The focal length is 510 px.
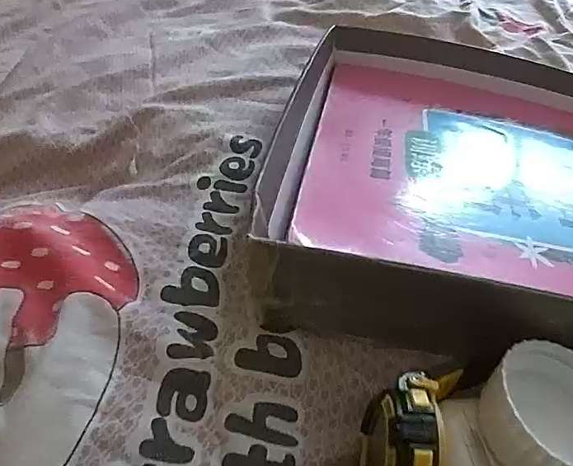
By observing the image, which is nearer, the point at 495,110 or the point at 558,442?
the point at 558,442

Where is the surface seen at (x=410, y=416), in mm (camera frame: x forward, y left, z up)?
(120, -32, -46)

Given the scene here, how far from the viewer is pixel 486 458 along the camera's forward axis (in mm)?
131

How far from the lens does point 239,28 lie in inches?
14.87

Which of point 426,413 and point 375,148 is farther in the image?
point 375,148

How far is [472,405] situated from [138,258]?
0.136 m

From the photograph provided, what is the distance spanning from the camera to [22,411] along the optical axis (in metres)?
0.144

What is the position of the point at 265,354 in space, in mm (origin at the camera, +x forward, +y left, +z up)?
(168, 7, -41)

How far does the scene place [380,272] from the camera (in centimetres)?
15.3

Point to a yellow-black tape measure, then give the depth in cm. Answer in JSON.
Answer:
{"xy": [409, 465], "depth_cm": 11.3}

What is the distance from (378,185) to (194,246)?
8.8 cm

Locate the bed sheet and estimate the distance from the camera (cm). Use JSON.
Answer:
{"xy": [7, 126], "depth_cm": 26.4}

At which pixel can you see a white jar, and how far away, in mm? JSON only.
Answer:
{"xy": [549, 416], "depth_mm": 128}

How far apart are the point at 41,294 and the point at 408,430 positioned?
0.140 m

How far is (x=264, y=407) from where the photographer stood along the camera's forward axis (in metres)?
0.153

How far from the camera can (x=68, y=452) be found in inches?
5.26

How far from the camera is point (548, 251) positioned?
8.04 inches

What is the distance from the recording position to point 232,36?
1.196ft

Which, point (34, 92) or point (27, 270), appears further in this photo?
point (34, 92)

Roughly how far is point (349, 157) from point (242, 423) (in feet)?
0.478
